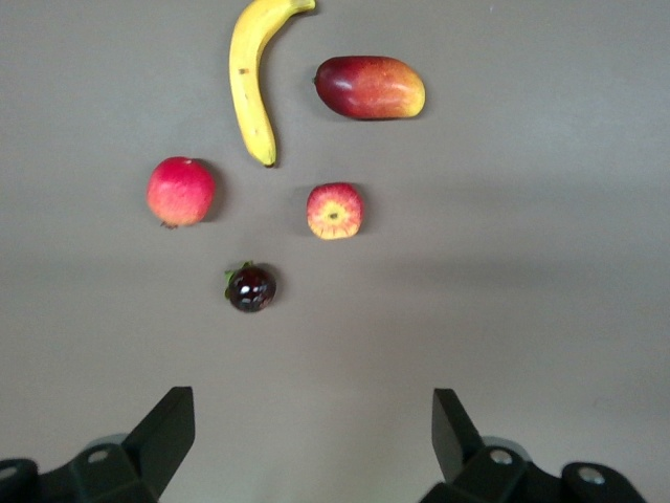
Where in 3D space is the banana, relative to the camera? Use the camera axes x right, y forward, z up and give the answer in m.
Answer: [-0.095, 0.448, 0.189]
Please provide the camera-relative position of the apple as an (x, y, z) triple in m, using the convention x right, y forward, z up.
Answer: [-0.002, 0.450, 0.050]
